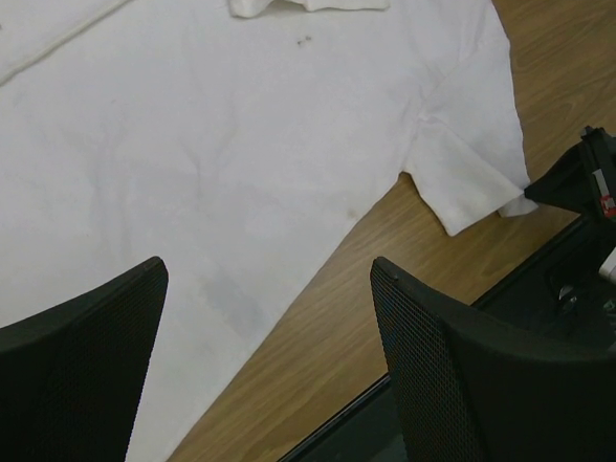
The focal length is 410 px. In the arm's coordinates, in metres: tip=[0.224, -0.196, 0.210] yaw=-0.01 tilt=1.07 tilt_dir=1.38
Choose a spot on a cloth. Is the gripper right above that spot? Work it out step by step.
Cloth: at (221, 145)
Going straight down, the gripper lands at: (200, 277)
Offset right in the picture ≈ 0.014 m
Offset up in the picture ≈ 0.112 m
Picture right, in the arm's axes = (cos(yaw), sin(yaw)) = (cos(-0.01), sin(-0.01)) = (1.000, -0.010)
Picture up, in the arm's axes = (-sin(yaw), cos(yaw)) = (0.010, 1.000)
Move = offset right × picture right + offset up × picture up = 0.014 × (1.000, -0.010) + 0.112 × (0.010, 1.000) = (0.015, 0.112) m
Target = tip + move = (0.224, -0.196) + (0.015, 0.112) = (0.239, -0.084) m
Length of the move = √(0.015² + 0.112²) = 0.113 m
Lined up (within 0.02 m)? 0.113 ≥ 0.02, so no
